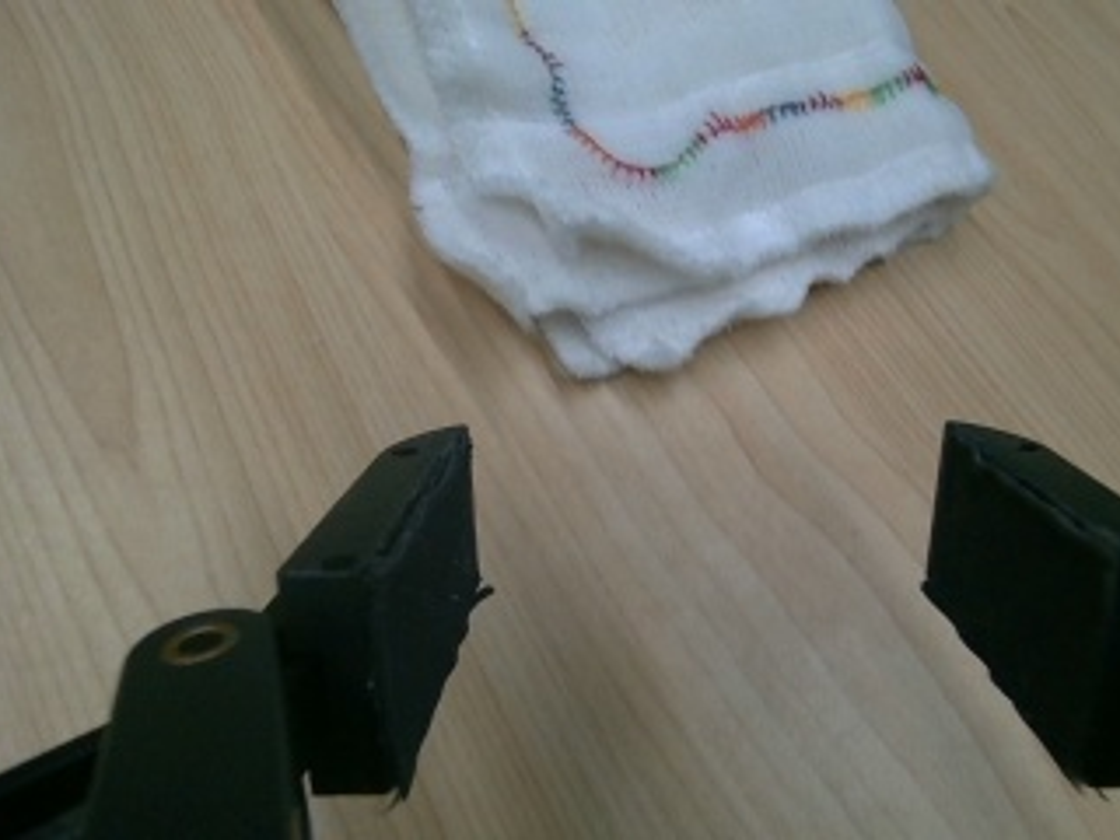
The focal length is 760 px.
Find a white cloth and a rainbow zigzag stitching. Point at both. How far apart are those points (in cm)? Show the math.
White cloth: at (680, 152), depth ≈ 17.3 cm
Rainbow zigzag stitching: at (869, 96), depth ≈ 18.8 cm
Offset in the image plane ≈ 5.1 cm
Depth offset = 18.8 - 17.3 = 1.5 cm
Total distance = √(offset in the image plane² + depth offset²) = √(5.1² + 1.5²) = 5.3 cm
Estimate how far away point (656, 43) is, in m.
0.185
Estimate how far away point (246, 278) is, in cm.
15.5
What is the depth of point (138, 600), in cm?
12.7
